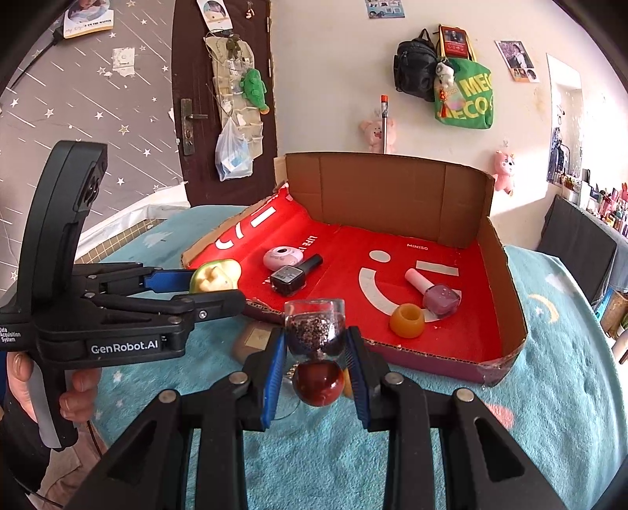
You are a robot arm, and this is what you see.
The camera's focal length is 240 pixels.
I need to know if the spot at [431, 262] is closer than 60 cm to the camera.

yes

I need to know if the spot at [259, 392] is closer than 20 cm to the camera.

yes

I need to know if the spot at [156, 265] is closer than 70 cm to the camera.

yes

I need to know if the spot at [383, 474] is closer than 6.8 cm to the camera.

no

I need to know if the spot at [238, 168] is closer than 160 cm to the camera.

yes

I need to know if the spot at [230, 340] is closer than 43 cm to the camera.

yes

